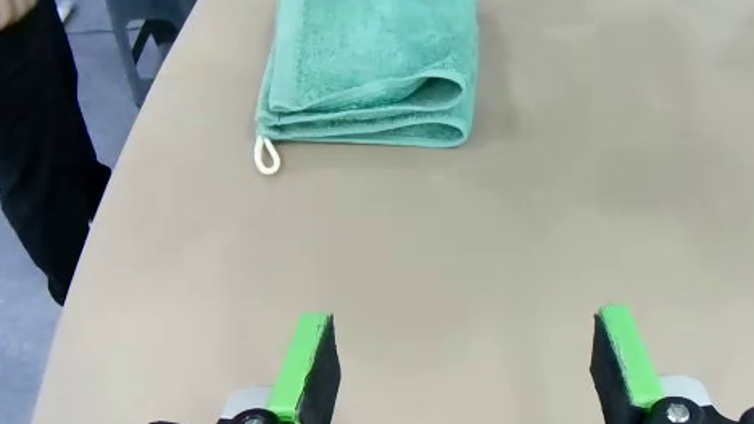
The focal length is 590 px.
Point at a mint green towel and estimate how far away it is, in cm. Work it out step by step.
Position in the image: (372, 63)
Edges: (265, 74), (476, 74)
Apparent size = 476 - 265 = 211 px
True size: about 17.2 cm
Depth = focal length * true size / apparent size = 590 * 17.2 / 211 = 48.1 cm
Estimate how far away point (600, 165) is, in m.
0.443
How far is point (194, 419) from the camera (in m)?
0.318
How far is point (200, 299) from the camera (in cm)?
36.2
